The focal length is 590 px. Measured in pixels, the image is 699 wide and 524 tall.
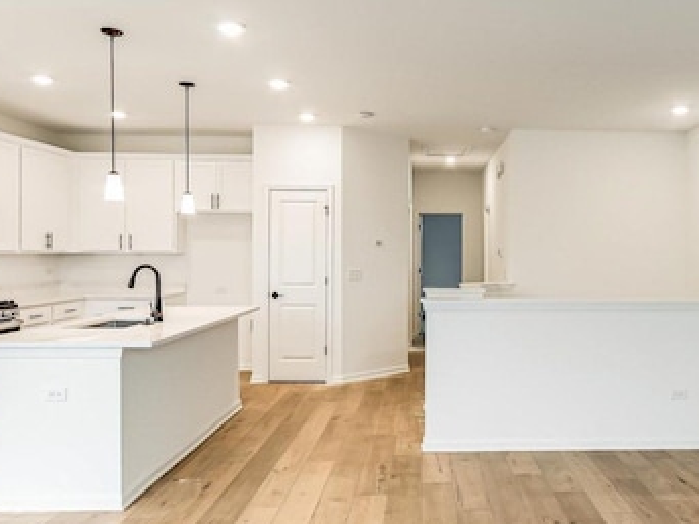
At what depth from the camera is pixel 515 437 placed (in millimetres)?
4039

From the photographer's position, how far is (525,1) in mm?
2898

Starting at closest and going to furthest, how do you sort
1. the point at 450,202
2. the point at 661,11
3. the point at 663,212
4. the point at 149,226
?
the point at 661,11, the point at 663,212, the point at 149,226, the point at 450,202

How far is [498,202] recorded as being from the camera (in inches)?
273

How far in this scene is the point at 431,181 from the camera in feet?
30.9

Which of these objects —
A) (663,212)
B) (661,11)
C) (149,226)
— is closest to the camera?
(661,11)

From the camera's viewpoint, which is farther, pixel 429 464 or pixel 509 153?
pixel 509 153

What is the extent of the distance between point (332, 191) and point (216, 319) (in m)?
2.33

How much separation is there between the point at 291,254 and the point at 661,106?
3893mm

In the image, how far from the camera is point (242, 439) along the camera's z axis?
15.0 ft

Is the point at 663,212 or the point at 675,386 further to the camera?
the point at 663,212

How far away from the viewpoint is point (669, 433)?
12.7ft

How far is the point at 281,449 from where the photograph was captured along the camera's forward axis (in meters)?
4.29

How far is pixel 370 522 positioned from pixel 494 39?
283 centimetres

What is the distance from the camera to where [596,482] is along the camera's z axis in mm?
3380

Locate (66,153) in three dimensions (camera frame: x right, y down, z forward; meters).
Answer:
(-2.84, -1.13, 6.73)

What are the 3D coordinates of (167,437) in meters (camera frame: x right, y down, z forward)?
(-1.10, 1.10, 4.01)

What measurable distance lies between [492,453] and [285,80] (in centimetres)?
316

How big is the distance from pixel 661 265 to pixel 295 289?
3.88 m

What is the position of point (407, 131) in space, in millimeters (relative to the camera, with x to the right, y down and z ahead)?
(650, -1404, 6272)

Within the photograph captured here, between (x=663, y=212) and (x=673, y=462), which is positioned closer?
(x=673, y=462)

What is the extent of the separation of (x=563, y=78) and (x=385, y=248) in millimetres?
2991

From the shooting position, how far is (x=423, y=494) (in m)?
3.39
